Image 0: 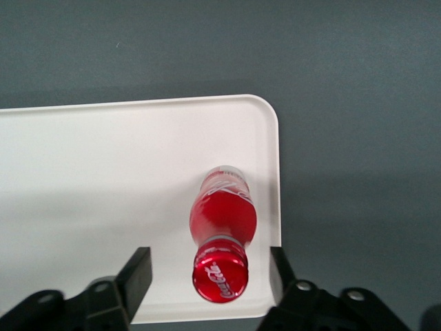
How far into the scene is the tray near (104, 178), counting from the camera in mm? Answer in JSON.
{"answer_mm": 312}

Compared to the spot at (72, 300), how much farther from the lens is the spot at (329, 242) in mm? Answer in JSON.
{"answer_mm": 228}

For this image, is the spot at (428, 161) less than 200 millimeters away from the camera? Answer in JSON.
{"answer": false}

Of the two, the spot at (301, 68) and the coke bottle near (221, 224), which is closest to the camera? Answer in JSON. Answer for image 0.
{"answer": "coke bottle near (221, 224)"}

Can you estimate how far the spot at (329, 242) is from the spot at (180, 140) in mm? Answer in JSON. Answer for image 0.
{"answer_mm": 220}

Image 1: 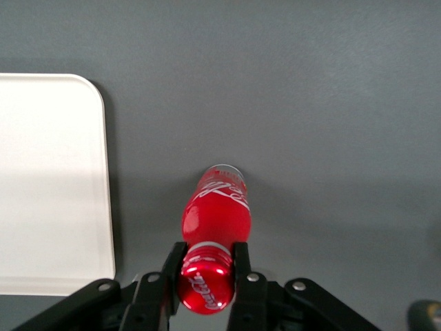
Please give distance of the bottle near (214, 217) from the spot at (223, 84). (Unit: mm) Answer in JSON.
{"answer_mm": 174}

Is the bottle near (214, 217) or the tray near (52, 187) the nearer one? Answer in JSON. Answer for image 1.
{"answer": "bottle"}

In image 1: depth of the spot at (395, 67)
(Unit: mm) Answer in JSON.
{"answer_mm": 289}

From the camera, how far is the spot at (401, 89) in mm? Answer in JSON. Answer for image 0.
{"answer_mm": 302}

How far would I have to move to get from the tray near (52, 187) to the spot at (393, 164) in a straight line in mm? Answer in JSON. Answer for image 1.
{"answer_mm": 405}

